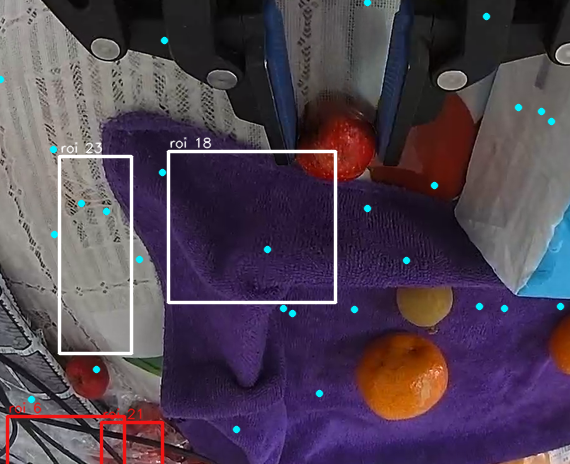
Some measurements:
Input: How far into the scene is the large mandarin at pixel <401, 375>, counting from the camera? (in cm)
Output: The large mandarin at pixel <401, 375> sits about 15.6 cm away.
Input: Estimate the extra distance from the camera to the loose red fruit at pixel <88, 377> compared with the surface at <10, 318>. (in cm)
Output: About 3.2 cm.
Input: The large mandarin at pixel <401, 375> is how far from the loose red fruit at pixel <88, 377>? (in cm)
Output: Around 17.0 cm.
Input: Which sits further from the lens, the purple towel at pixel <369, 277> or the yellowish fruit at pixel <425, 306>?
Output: the yellowish fruit
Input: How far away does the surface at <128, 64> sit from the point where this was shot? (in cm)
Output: It's roughly 11.4 cm from the lens.
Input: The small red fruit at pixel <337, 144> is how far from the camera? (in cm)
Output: Looks like 11.0 cm.
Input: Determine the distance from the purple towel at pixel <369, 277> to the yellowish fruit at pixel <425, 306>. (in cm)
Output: About 4.4 cm.
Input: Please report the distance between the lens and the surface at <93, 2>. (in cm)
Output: 5.6 cm, roughly.
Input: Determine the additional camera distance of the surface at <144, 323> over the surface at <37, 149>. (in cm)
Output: 5.3 cm behind.
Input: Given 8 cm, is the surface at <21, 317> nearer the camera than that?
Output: No.
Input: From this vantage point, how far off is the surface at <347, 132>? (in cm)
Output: It's 10.8 cm away.
